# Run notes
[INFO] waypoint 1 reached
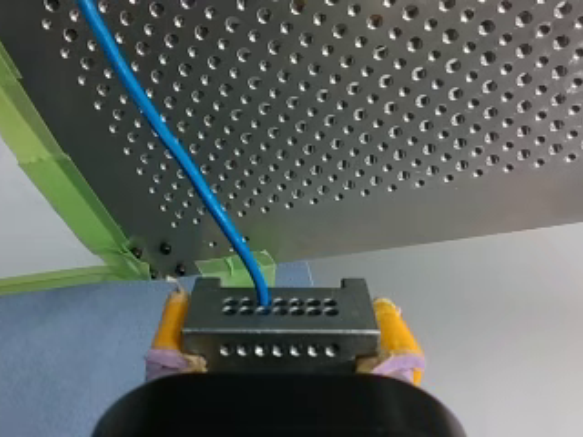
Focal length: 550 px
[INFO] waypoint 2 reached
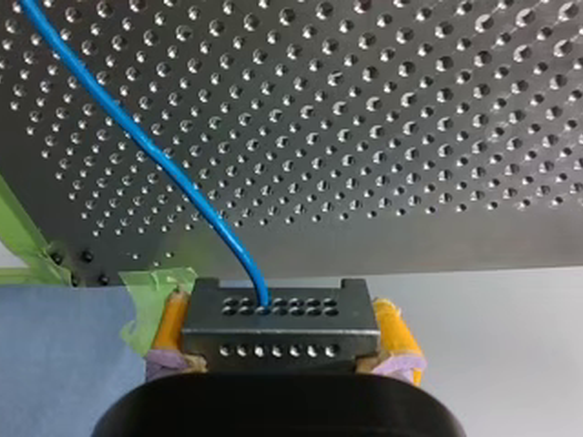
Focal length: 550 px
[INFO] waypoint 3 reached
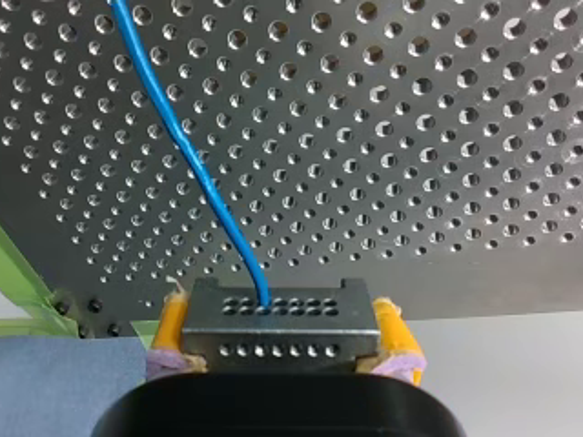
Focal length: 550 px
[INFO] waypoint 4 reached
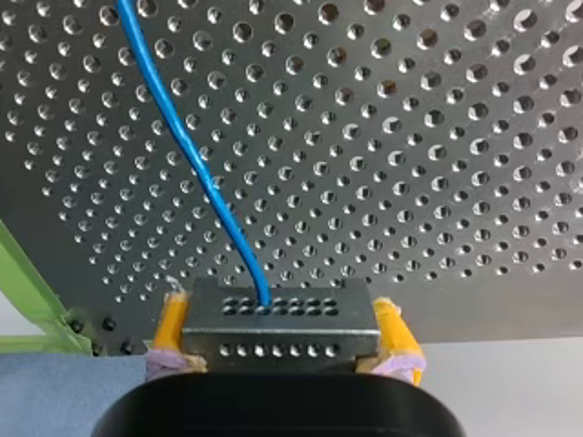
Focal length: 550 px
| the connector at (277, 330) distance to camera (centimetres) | 11.2 |
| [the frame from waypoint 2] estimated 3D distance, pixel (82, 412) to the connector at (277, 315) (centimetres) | 64.7 |
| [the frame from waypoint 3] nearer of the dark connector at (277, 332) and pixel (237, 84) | dark connector at (277, 332) |
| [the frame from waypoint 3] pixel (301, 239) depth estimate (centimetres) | 34.1 |
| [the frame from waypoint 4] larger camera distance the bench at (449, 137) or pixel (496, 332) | pixel (496, 332) |
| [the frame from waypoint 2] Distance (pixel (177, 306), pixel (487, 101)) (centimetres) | 25.8 |
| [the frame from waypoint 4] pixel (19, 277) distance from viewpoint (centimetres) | 39.4 |
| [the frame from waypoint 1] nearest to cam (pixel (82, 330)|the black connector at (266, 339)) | black connector at (266, 339) |
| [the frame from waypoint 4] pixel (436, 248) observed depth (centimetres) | 32.7 |
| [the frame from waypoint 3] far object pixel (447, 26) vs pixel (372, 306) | pixel (447, 26) |
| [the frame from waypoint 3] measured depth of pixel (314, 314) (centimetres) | 11.3 |
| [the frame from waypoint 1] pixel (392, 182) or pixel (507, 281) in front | pixel (392, 182) |
